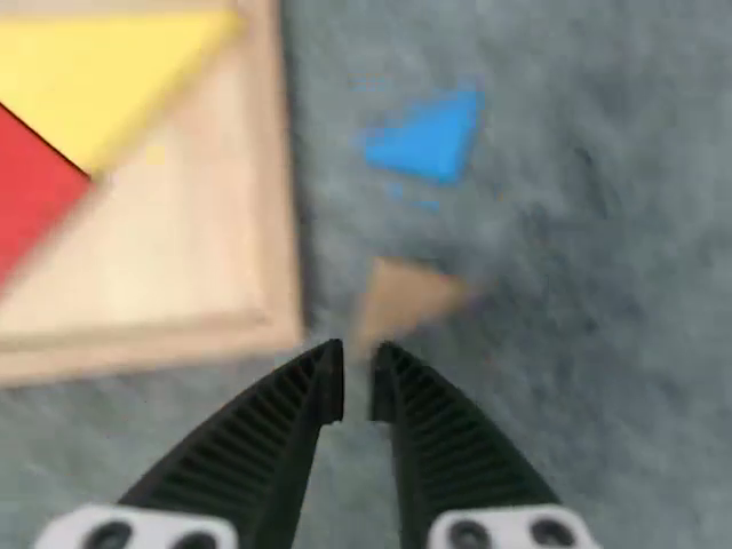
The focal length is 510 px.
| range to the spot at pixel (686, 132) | 18.1 cm |
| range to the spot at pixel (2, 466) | 15.9 cm |
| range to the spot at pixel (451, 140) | 16.7 cm |
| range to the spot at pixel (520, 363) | 17.4 cm |
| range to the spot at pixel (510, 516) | 7.5 cm |
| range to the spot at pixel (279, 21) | 17.2 cm |
